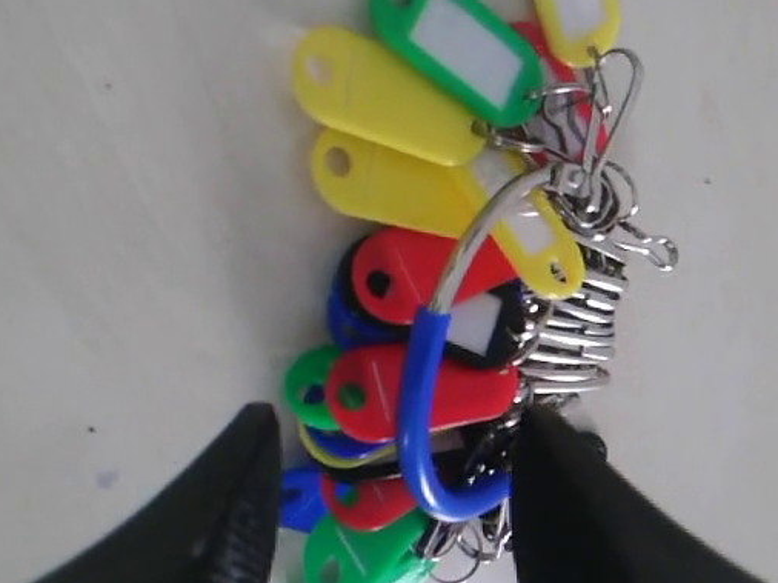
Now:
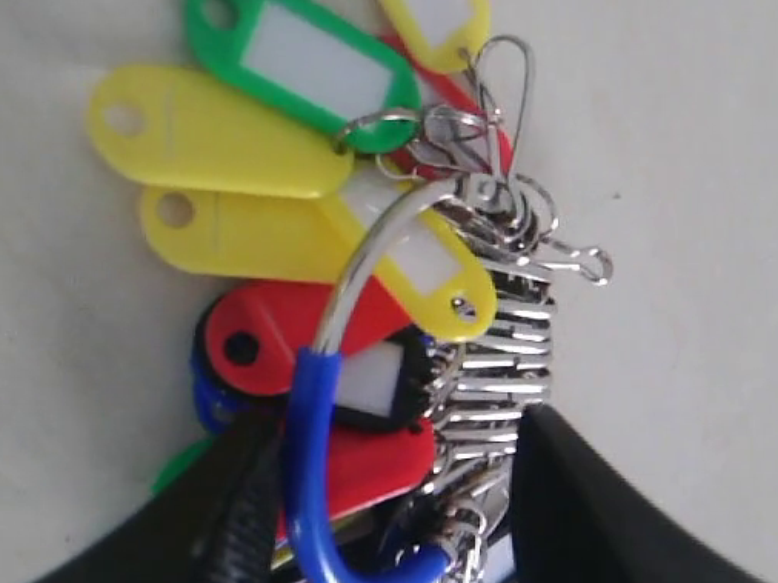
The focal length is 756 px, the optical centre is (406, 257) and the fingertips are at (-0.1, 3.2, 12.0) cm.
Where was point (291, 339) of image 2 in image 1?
[418, 282]
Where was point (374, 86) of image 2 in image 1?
[508, 72]
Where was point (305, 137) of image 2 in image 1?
[449, 109]
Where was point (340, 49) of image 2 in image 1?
[486, 37]
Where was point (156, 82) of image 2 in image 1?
[343, 44]
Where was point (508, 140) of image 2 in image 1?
[606, 135]
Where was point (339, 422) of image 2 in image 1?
[446, 352]
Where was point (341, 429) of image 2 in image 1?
[447, 358]
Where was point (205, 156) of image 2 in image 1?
[374, 111]
